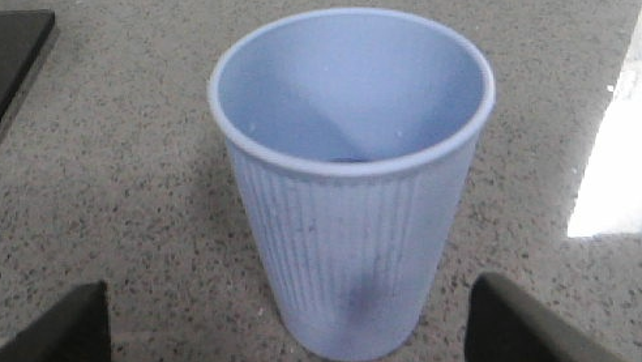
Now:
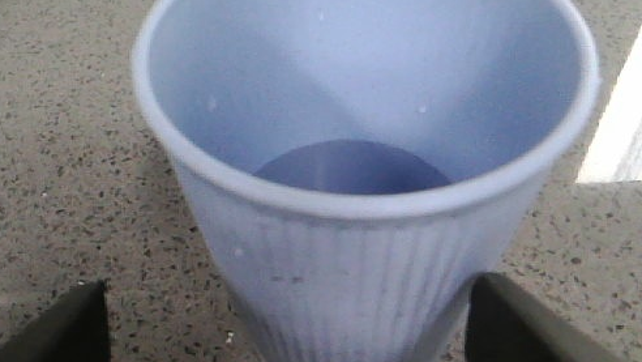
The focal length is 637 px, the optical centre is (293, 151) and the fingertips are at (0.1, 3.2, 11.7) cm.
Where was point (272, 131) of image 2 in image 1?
[291, 150]
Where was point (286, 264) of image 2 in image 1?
[304, 217]
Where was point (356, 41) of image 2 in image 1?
[351, 86]
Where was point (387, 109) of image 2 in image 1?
[375, 134]
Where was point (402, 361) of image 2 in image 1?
[384, 305]
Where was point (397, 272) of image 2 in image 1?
[373, 220]
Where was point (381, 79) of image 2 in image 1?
[369, 112]
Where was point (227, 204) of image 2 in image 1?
[269, 176]
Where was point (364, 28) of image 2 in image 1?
[356, 76]
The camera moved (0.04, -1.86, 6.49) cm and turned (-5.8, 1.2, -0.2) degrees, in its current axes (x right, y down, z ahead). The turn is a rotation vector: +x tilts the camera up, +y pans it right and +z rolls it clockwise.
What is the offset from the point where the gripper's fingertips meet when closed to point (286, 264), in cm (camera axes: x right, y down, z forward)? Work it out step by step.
Match in image 1: (304, 217)
Lens distortion: small
Corrected for the turn = (304, 217) rotated by (5.8, -1.2, 0.2) degrees = (291, 152)
Disparity in y = 152 - 264 = -112 px
Pixels from centre = 152 - 151 = 1 px
Depth = (focal length * move down - pixels from centre * move ahead) / disparity = (637 * (-1.86) - 1 * 6.49) / (-112) = (-1184.82 - 6.49) / (-112) = -1191.31 / (-112) = 10.6 cm
Right of the camera = (x - centre x) * depth / focal length = (286 - 293) * 10.6 / 637 = -0.1 cm
Down from the camera = (y - centre y) * depth / focal length = (264 - 151) * 10.6 / 637 = 1.9 cm
From the fingertips = (right, down, depth) - fingertips = (-0.1, 1.9, 10.6) - (0.1, 3.2, 11.7) = (-0.2, -1.3, -1.1) cm
Between the fingers? maybe
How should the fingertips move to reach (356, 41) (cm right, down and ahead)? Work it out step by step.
Match in image 1: (351, 86)
Lens distortion: small
Corrected for the turn = (351, 86) rotated by (5.8, -1.2, 0.2) degrees = (339, 20)
Disparity in y = 20 - 41 = -21 px
Pixels from centre = 20 - 151 = -131 px
Depth = (focal length * move down - pixels from centre * move ahead) / disparity = (637 * (-1.86) - (-131) * 6.49) / (-21) = (-1184.82 - (-850.19)) / (-21) = -334.63 / (-21) = 15.9 cm
Right of the camera = (x - centre x) * depth / focal length = (356 - 293) * 15.9 / 637 = 1.6 cm
Down from the camera = (y - centre y) * depth / focal length = (41 - 151) * 15.9 / 637 = -2.7 cm
From the fingertips = (right, down, depth) - fingertips = (1.6, -2.7, 15.9) - (0.1, 3.2, 11.7) = (1.5, -5.9, 4.2) cm
Between the fingers? no
